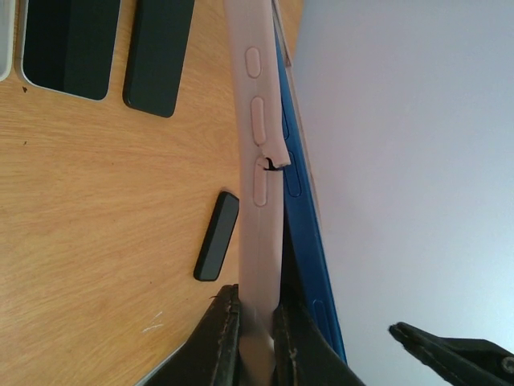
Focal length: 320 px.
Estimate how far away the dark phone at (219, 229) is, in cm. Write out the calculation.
True span ≈ 14.8 cm
Edge pixels: (203, 281), (231, 194)
Apparent span = √((231 - 203)² + (281 - 194)²) = 91 px
Depth = focal length × true span / apparent span = 320 × 14.8 / 91 = 52.0 cm
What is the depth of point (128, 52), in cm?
29.0
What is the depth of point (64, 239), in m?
0.27
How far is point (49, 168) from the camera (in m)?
0.24
